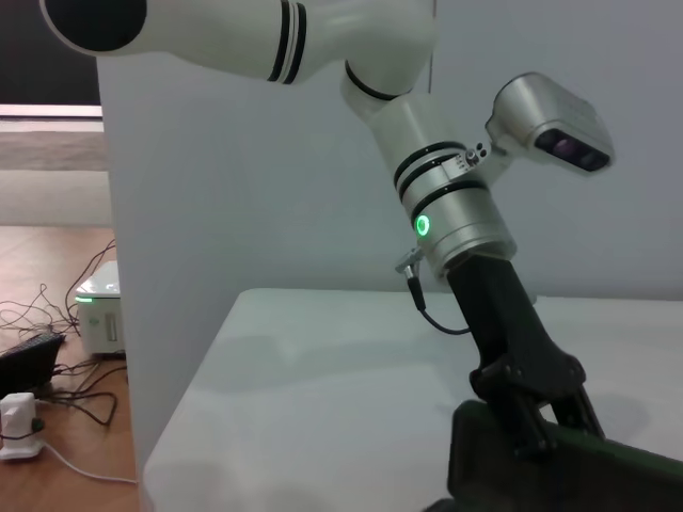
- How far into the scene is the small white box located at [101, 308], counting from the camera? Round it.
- ~89 in.
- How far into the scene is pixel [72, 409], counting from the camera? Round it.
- ~81 in.
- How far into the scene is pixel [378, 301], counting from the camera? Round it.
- ~31 in.
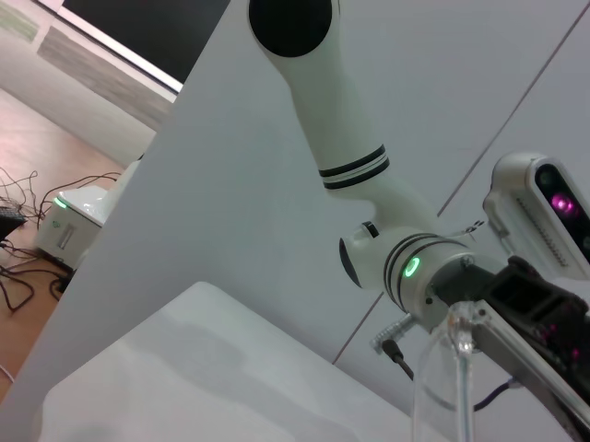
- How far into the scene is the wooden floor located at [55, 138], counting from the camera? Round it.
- ~144 in.
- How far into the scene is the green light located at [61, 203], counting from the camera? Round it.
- ~87 in.
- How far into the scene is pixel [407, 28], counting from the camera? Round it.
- ~28 in.
